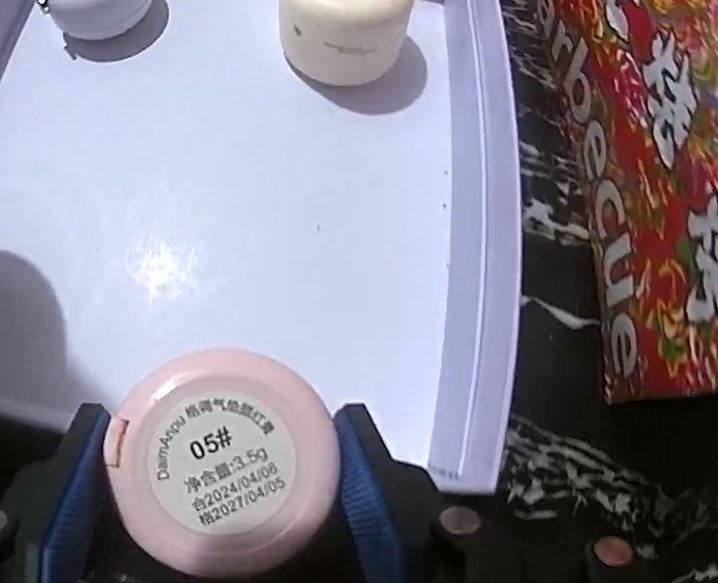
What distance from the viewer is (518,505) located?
0.197 m

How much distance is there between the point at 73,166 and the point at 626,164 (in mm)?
217

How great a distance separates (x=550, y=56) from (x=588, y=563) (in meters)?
0.234

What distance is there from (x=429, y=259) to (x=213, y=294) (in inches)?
3.26

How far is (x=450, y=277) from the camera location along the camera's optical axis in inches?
8.10

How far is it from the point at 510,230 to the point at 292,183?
3.47 inches

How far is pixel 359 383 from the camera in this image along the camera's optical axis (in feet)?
0.635

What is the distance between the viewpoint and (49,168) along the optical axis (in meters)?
0.192

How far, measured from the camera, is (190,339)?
0.613 feet

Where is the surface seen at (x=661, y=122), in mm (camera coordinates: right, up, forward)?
(103, 52, 153)

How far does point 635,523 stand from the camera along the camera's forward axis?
0.203 m

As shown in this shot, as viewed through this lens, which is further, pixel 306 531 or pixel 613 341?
pixel 613 341

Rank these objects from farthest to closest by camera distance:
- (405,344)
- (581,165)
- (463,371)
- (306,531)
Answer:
(581,165) > (405,344) > (463,371) > (306,531)

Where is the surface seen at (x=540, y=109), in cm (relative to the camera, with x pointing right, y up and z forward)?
(8.9, 8.2, 23.8)

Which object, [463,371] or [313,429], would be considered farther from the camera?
[463,371]

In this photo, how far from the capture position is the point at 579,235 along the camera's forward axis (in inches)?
8.89

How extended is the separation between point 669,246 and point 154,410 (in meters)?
0.160

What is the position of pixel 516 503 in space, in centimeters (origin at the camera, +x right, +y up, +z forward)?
(6.5, -8.1, 19.7)

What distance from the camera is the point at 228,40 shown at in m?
0.217

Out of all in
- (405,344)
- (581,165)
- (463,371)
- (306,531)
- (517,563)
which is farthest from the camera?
(581,165)

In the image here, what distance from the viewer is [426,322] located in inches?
7.96

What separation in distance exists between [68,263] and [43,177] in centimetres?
4.1

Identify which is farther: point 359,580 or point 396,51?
point 396,51
